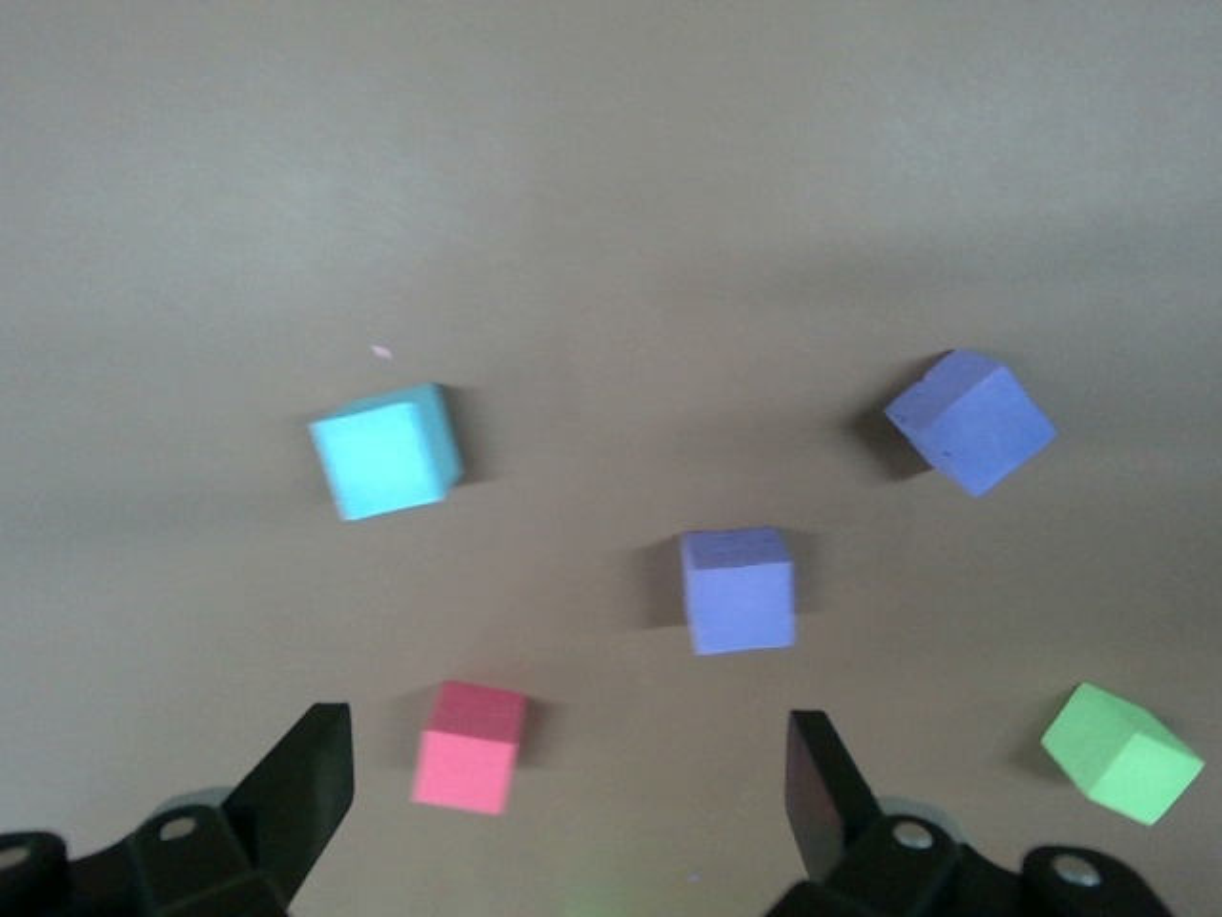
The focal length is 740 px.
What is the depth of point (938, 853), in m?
0.10
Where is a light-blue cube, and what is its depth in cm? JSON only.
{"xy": [388, 453], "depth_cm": 42.7}
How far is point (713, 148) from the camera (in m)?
0.43
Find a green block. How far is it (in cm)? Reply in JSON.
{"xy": [1123, 755], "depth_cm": 50.3}
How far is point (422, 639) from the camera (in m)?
0.53
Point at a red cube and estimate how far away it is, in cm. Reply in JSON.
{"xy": [470, 747], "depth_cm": 49.2}
